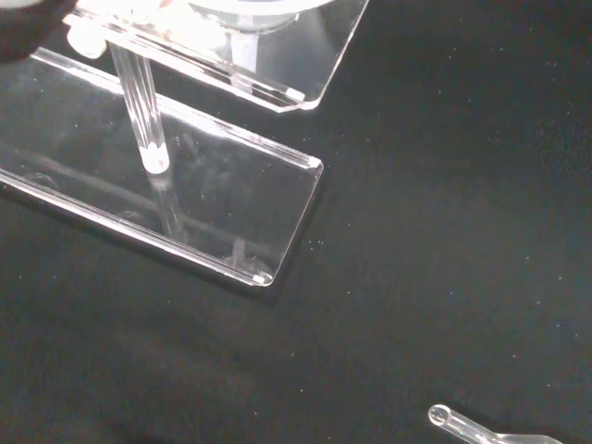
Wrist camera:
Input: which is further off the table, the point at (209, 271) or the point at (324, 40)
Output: The point at (324, 40)
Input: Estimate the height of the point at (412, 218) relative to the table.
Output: 0.000 meters
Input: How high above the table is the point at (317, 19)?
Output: 0.177 meters
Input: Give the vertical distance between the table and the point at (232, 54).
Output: 0.175 meters
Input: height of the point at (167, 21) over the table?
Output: 0.174 meters
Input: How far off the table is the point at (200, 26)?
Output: 0.175 meters
